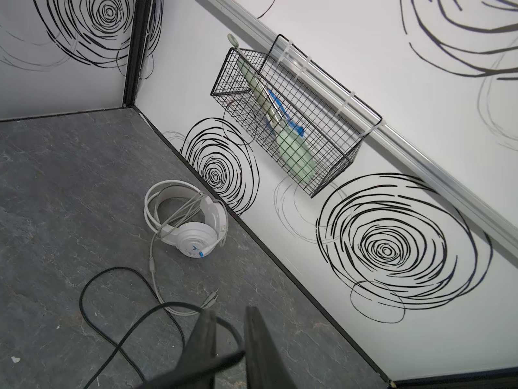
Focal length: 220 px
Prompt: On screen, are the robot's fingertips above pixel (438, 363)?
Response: yes

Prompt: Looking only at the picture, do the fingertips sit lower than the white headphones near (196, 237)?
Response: yes

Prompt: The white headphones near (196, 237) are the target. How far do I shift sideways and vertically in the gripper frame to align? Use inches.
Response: left: 2.7, then down: 8.2

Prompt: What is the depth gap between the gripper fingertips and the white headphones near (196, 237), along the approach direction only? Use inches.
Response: 12.8

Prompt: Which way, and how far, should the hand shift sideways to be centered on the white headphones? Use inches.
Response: left: 2.7

